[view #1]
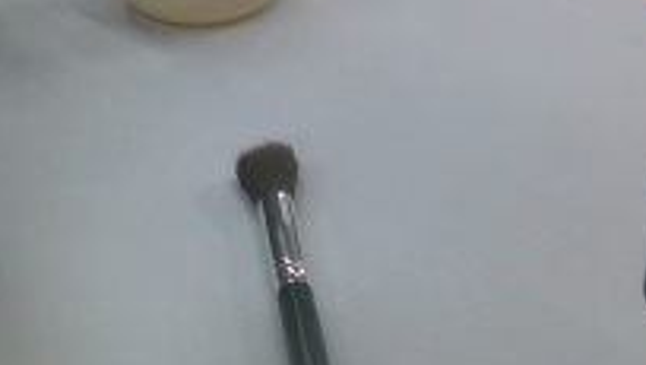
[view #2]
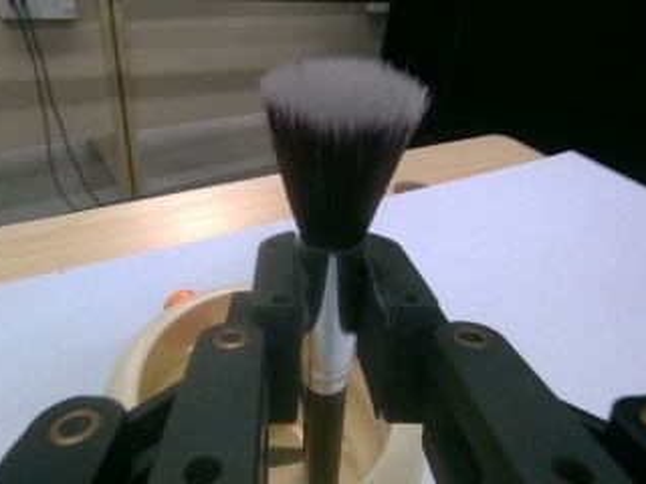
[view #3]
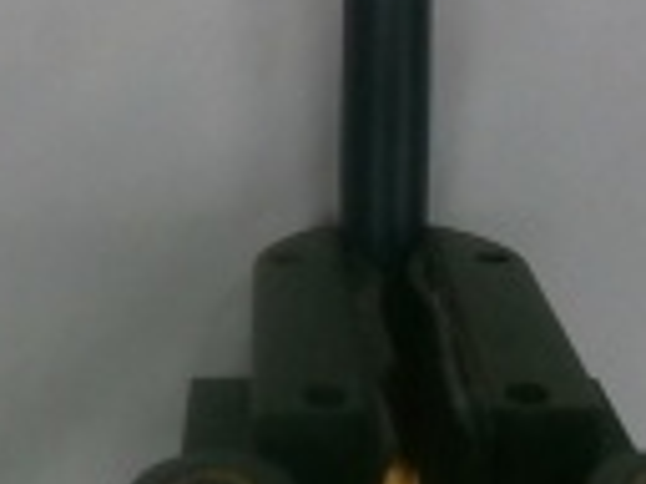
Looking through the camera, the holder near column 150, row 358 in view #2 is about 135 mm away.
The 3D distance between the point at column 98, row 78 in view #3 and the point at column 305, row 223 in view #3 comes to 25 mm.
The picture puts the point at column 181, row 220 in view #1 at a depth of 267 mm.
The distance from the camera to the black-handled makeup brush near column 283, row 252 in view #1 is 242 mm.
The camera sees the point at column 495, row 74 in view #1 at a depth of 356 mm.
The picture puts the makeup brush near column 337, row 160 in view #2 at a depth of 77 mm.
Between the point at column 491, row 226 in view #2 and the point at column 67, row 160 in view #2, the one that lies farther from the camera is the point at column 67, row 160 in view #2.
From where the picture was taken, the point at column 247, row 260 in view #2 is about 320 mm away.
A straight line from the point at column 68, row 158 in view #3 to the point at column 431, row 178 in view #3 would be 36 mm long.
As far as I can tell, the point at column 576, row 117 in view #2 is 1097 mm from the camera.
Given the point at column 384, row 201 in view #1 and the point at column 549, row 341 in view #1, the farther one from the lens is the point at column 384, row 201 in view #1.
